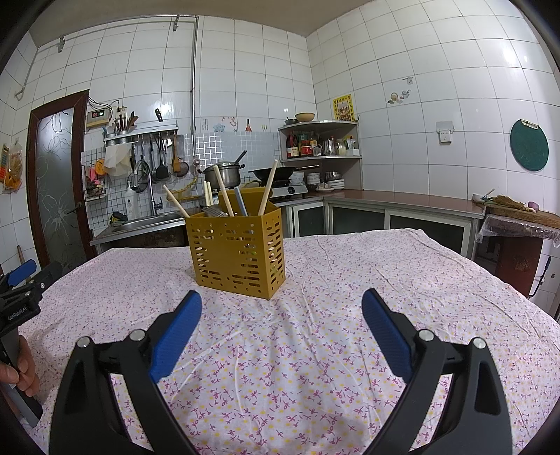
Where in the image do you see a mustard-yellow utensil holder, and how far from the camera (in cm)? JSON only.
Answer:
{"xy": [238, 252], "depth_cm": 32.5}

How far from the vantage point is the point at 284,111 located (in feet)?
6.368

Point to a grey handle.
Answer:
[241, 201]

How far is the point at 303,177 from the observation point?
2096 mm

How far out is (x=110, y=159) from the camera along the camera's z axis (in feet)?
3.479

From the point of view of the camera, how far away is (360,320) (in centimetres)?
24.8

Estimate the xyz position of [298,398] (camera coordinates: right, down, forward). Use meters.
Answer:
(0.016, 0.151, 0.149)

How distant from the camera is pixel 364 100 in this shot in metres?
1.618

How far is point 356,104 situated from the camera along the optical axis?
1710mm

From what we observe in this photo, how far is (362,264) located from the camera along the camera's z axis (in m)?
0.402

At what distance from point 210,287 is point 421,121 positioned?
5.824ft

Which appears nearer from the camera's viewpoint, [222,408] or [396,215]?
[222,408]

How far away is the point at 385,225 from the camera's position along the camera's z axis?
1165 millimetres

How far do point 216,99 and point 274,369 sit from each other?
1.950 m

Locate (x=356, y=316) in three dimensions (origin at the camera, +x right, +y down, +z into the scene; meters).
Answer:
(0.102, 0.115, 0.258)

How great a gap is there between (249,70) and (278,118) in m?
0.589

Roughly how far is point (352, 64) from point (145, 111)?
1.929 m

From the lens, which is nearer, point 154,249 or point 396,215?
point 154,249
